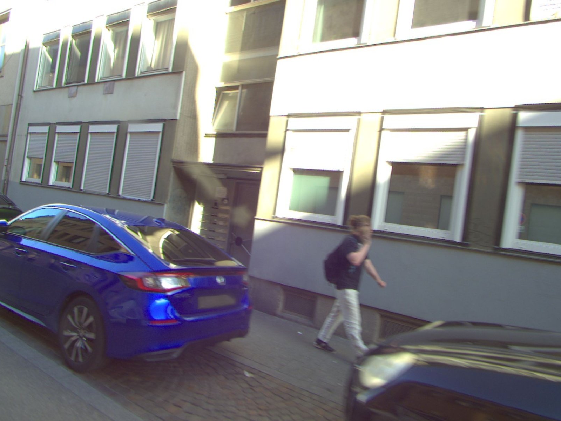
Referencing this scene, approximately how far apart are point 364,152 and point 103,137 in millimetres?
6637

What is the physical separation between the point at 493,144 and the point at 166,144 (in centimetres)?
590

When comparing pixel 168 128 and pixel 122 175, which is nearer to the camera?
pixel 168 128

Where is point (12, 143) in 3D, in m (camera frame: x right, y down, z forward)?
(-8.28, -2.00, 10.77)

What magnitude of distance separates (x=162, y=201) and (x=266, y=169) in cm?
262

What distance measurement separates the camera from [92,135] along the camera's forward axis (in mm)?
8762

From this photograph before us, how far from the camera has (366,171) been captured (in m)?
5.07

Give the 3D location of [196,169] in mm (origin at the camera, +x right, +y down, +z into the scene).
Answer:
(-1752, -820, 7206)

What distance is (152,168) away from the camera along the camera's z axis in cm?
753

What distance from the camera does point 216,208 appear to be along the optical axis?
755cm

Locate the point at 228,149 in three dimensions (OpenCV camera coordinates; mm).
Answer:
(-1124, -1247, 7423)

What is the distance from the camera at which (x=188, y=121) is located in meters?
7.47

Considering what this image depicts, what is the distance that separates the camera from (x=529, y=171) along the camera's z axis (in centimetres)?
411

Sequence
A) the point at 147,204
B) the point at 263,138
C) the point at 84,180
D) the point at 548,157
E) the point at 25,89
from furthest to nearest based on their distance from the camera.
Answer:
the point at 25,89
the point at 84,180
the point at 147,204
the point at 263,138
the point at 548,157

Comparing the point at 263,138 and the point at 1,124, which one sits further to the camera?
the point at 1,124

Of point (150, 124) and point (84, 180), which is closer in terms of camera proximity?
point (150, 124)

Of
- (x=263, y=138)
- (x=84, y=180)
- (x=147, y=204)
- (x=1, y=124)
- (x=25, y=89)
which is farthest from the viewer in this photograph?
(x=1, y=124)

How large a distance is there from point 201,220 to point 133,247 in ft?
14.8

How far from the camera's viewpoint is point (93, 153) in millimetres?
8729

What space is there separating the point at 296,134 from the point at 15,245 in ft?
13.3

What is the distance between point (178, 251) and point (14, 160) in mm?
10407

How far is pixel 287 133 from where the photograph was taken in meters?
5.82

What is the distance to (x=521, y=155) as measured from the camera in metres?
4.16
